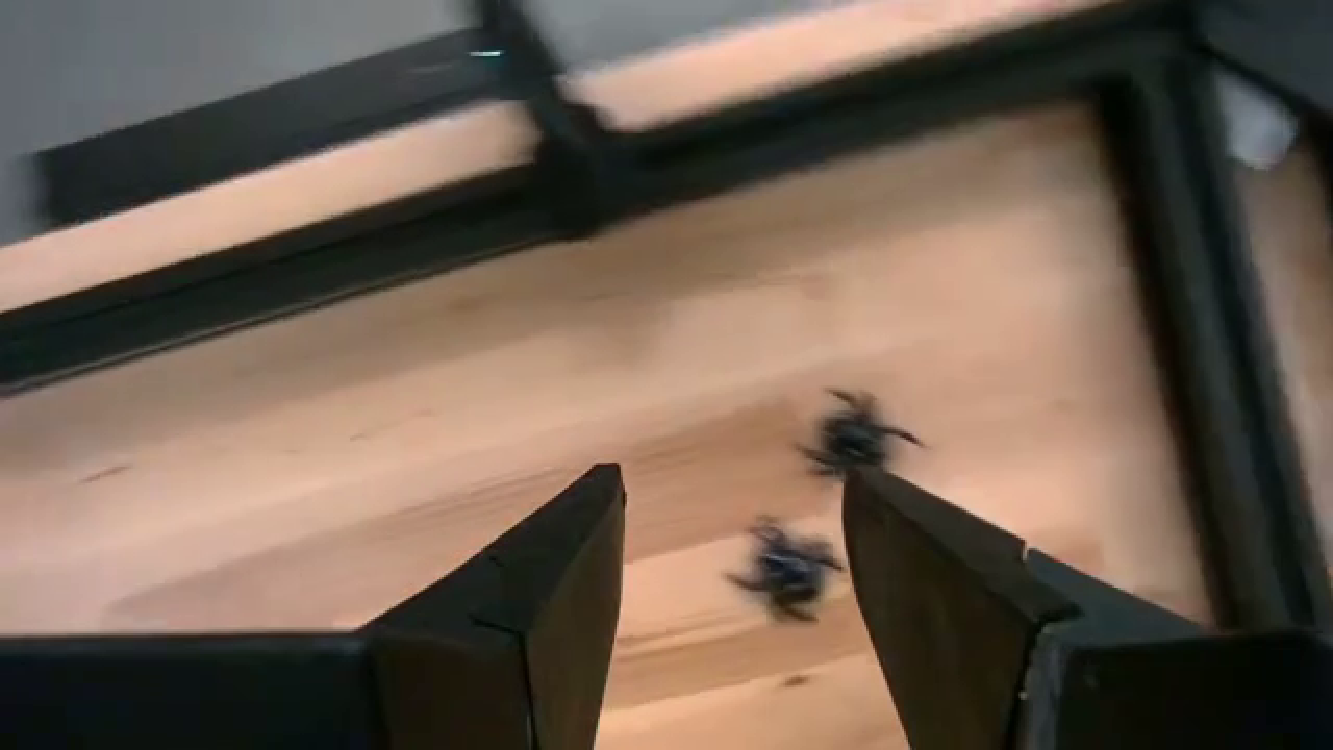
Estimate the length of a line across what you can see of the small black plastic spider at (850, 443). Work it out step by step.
Physical size: about 2.4 cm
Edge pixels: (821, 474), (878, 414)
Size in pixels = sqrt((878 - 821)^2 + (474 - 414)^2) = 83 px
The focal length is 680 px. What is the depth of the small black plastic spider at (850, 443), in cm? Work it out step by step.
Distance from the camera = focal length * physical size / size in pixels = 680 * 2.4 / 83 = 19.7 cm
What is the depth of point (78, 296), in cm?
19.6
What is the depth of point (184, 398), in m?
0.208
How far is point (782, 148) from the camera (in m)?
0.178
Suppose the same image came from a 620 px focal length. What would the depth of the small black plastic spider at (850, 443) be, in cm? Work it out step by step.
Distance from the camera = focal length * physical size / size in pixels = 620 * 2.4 / 83 = 17.9 cm
